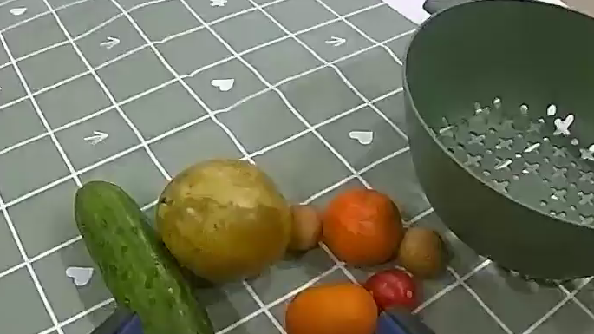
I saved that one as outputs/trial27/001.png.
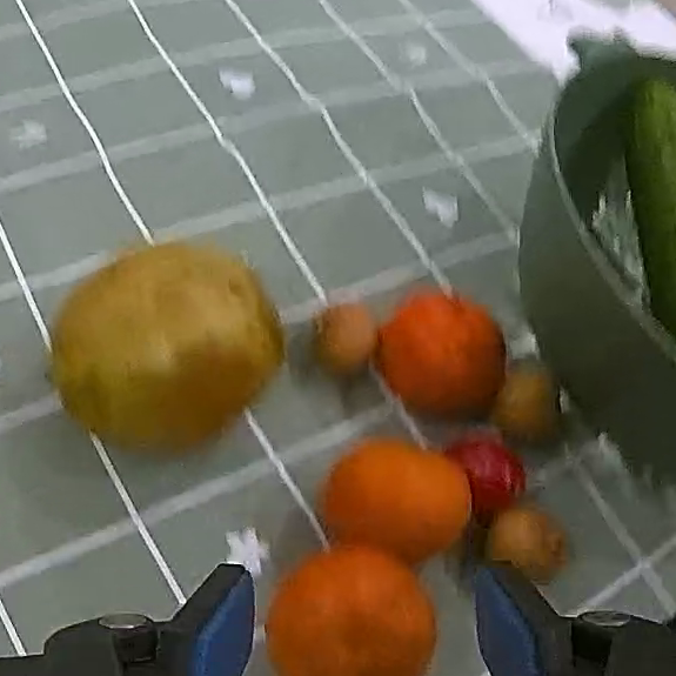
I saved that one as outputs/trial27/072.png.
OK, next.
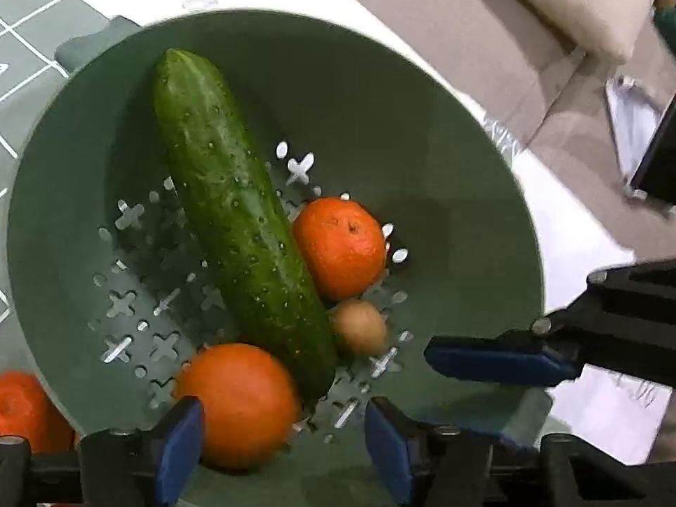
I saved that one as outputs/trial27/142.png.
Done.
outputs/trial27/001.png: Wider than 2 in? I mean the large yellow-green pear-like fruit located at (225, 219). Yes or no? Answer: yes
